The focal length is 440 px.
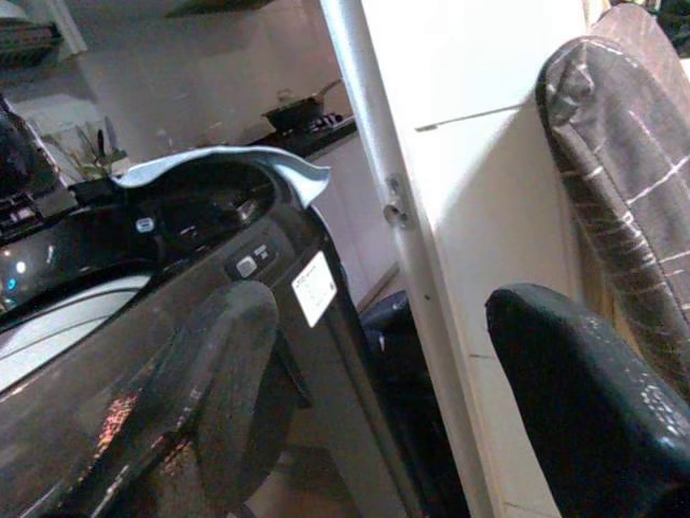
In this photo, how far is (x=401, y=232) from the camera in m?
0.487

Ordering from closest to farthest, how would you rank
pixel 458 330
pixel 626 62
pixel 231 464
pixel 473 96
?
pixel 231 464
pixel 626 62
pixel 473 96
pixel 458 330

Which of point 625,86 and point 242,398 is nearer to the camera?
point 242,398

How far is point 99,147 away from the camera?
1.200m

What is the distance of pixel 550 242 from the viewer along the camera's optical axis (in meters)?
0.412

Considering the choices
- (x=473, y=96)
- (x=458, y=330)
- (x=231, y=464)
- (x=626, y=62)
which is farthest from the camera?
(x=458, y=330)

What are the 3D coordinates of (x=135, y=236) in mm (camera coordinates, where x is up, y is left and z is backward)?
(33, 262, -548)

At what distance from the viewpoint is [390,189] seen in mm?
463

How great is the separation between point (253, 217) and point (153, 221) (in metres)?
0.190

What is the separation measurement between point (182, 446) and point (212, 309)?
2.7cm

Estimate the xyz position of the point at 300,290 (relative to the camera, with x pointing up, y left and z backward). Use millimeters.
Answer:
(-25, 42, -405)

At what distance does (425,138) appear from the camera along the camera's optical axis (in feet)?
1.398

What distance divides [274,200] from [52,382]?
0.230m

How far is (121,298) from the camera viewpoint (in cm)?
61.6

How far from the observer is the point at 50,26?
102.5 cm

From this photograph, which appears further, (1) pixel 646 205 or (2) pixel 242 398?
(1) pixel 646 205

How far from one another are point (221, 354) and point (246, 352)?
12 mm

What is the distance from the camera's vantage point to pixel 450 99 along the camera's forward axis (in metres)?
0.394

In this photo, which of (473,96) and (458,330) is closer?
(473,96)

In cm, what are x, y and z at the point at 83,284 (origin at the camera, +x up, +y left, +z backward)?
(-3.0, 37.6, -63.2)

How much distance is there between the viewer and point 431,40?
376 mm

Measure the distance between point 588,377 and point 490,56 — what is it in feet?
1.178

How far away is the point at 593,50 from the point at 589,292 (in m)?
0.256
